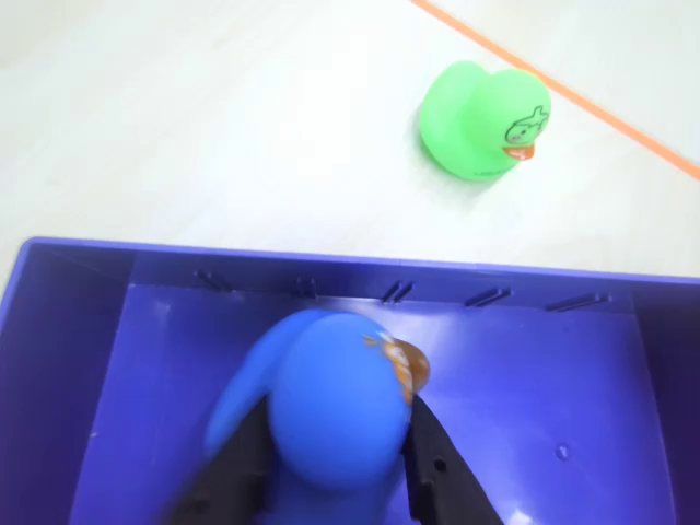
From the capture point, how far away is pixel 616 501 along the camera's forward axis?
0.153 metres

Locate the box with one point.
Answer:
[66,361]

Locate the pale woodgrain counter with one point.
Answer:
(198,120)

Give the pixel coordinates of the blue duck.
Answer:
(328, 410)

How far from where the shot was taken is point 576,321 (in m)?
0.187
